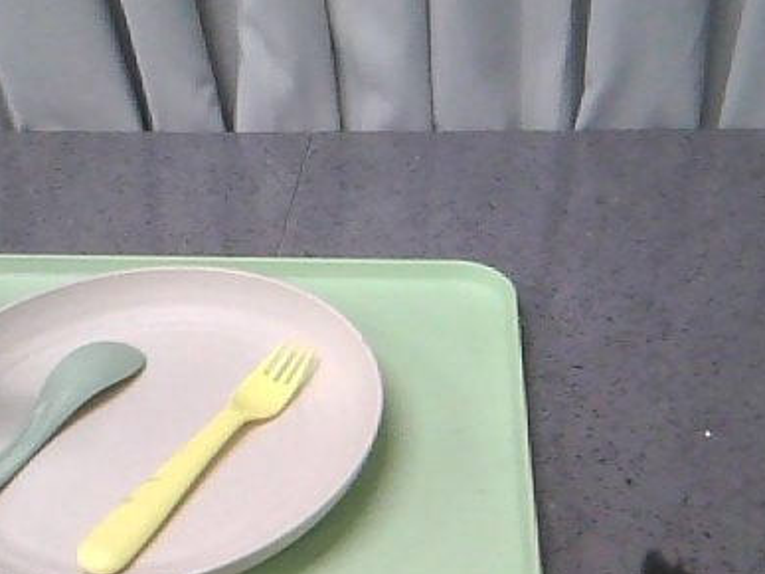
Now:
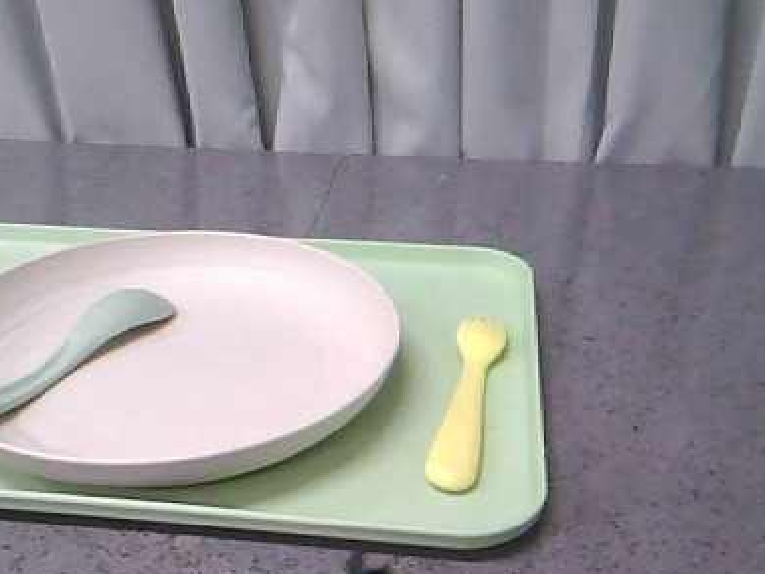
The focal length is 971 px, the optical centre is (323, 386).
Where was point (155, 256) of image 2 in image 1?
[118, 295]
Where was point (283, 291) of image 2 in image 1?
[256, 328]
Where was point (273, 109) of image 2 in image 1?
[233, 86]
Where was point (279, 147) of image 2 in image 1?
[242, 127]
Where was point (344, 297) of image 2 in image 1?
[321, 340]
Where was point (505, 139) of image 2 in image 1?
[479, 108]
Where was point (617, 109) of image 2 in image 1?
[597, 74]
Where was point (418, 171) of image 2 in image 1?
[390, 151]
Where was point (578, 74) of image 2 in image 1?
[554, 39]
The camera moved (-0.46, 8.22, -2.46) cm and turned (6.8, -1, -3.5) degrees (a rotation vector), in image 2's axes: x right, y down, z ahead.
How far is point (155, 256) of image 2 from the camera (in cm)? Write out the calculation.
Match in image 1: (118, 295)
Lens distortion: small
Without the rotation = (118, 295) rotated by (-6.8, 1, 3.5) degrees = (139, 399)
Parallax in y = 399 - 256 = 143 px
Pixels from centre = 399 - 386 = 13 px
Depth = (focal length * move down - pixels from centre * move ahead) / parallax = (971 * 8.22 - 13 * (-2.46)) / 143 = (7981.62 - (-31.98)) / 143 = 8013.6 / 143 = 56.0 cm
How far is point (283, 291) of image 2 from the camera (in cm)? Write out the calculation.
Match in image 1: (256, 328)
Lens distortion: small
Without the rotation = (256, 328) rotated by (-6.8, 1, 3.5) degrees = (273, 440)
Parallax in y = 440 - 291 = 149 px
Pixels from centre = 440 - 386 = 54 px
Depth = (focal length * move down - pixels from centre * move ahead) / parallax = (971 * 8.22 - 54 * (-2.46)) / 149 = (7981.62 - (-132.84)) / 149 = 8114.46 / 149 = 54.5 cm
